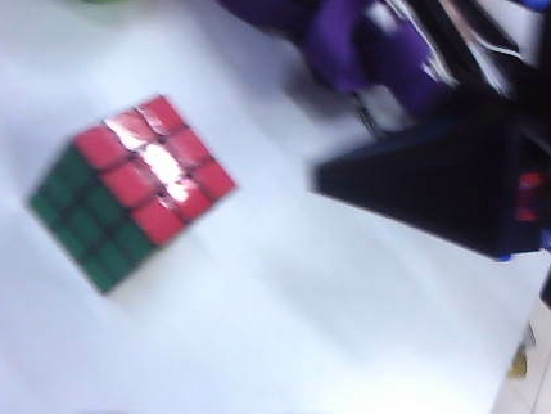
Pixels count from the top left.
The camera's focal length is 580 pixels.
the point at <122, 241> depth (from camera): 236 mm
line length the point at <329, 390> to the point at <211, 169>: 143 mm
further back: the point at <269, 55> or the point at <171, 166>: the point at <269, 55>
